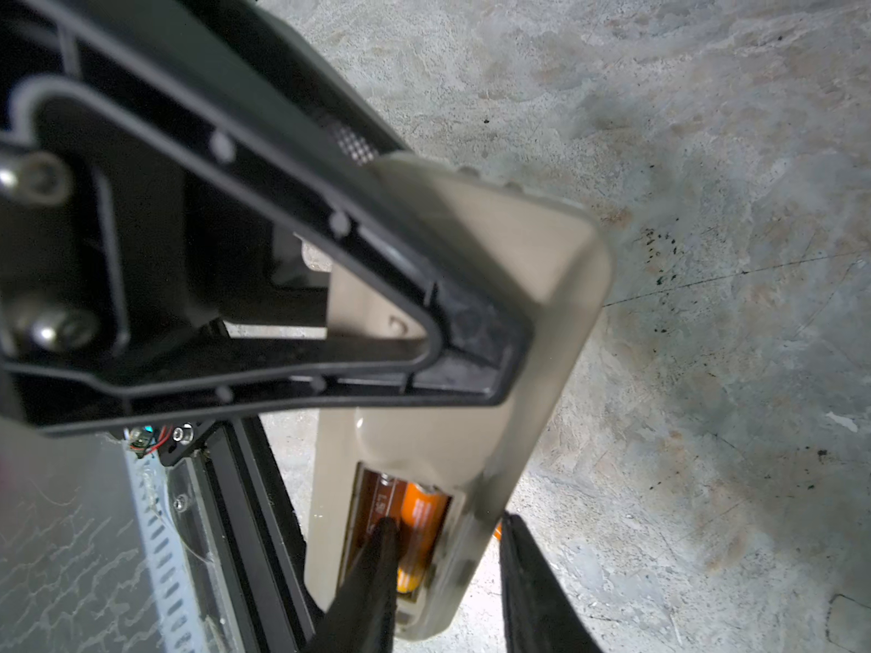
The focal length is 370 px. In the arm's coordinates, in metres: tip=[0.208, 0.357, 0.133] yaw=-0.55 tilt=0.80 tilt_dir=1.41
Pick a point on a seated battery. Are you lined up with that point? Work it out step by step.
Seated battery: at (422, 513)
Going straight down, the gripper lands at: (444, 535)
Offset right in the image: about -0.001 m
Offset up in the image: about 0.007 m
Image right, in the arm's axes = (cos(yaw), sin(yaw)) = (cos(-0.55), sin(-0.55)) = (0.853, -0.523)
Image up, in the arm's axes = (-sin(yaw), cos(yaw)) = (0.523, 0.853)
Move = offset right * image right + offset up * image up = -0.001 * (0.853, -0.523) + 0.007 * (0.523, 0.853) = (0.003, 0.006) m
Target = tip + move = (0.208, 0.357) + (0.003, 0.006) = (0.211, 0.363) m
Distance to move = sqrt(0.003^2 + 0.006^2) = 0.007 m
Lined up (within 0.02 m)? 0.007 < 0.02, so yes
